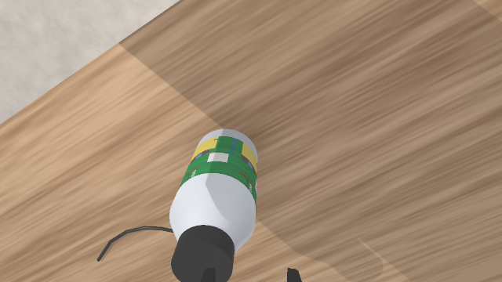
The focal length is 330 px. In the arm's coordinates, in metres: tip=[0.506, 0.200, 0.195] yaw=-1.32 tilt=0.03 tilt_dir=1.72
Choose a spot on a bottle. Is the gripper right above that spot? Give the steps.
Bottle: at (214, 206)
Going straight down, the gripper lands at: (257, 136)
Gap right in the picture ≈ -0.022 m
Gap up in the picture ≈ 0.000 m
Picture right, in the arm's axes = (cos(yaw), sin(yaw)) = (cos(-1.32), sin(-1.32)) = (0.248, -0.969)
Picture up, in the arm's axes = (-sin(yaw), cos(yaw)) = (0.969, 0.248)
Move = gap right × picture right + gap up × picture up = -0.022 × (0.248, -0.969) + 0.000 × (0.969, 0.248) = (-0.005, 0.021) m
Goal = tip + move = (0.506, 0.200) + (-0.005, 0.021) = (0.501, 0.221) m
Length of the move = √((-0.005)² + 0.021²) = 0.022 m
Lined up (within 0.02 m)? 0.022 ≥ 0.02, so no
